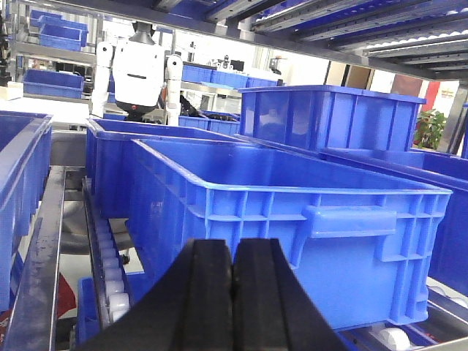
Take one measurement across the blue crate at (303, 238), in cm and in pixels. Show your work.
True size ≈ 43.9 cm
Edge pixels: (131, 198), (428, 267)
Apparent size = √((428 − 131)² + (267 − 198)²) = 305 px
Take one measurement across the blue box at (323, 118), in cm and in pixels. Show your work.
True size ≈ 49.2 cm
Edge pixels: (241, 118), (415, 118)
Apparent size = 415 − 241 = 174 px
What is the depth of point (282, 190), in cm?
33.1
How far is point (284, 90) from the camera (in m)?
0.97
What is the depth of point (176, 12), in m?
1.06
